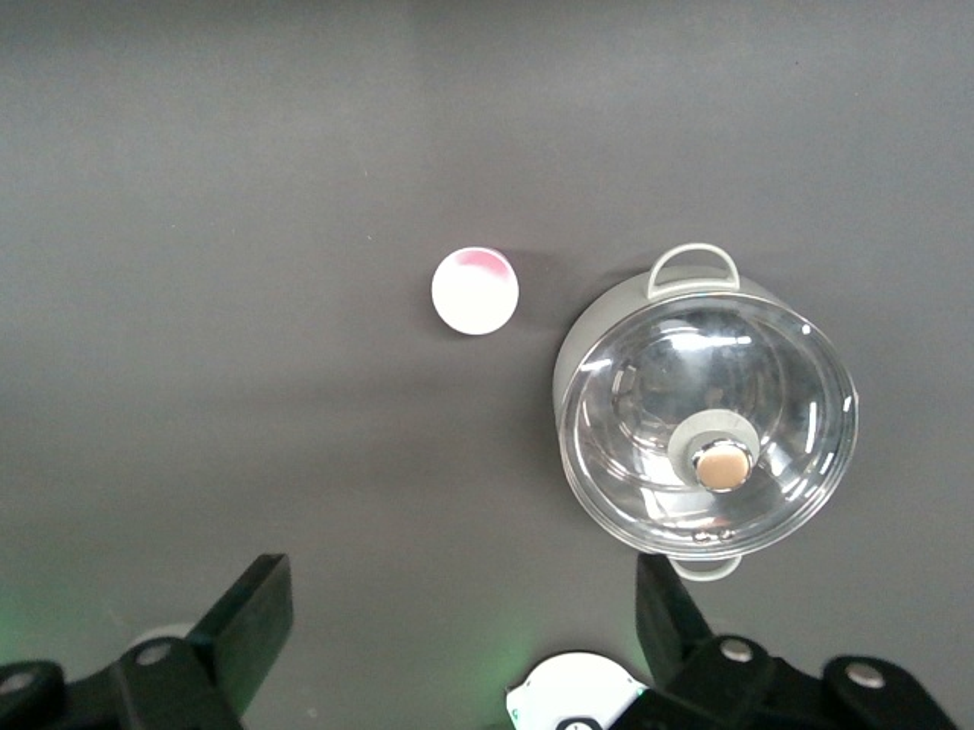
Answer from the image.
(1) Along the camera axes (x right, y down, z forward), how far is the pale pink disc from the camera in each direction? Give signed values in metres.
Solution: (-0.013, -0.068, 0.530)
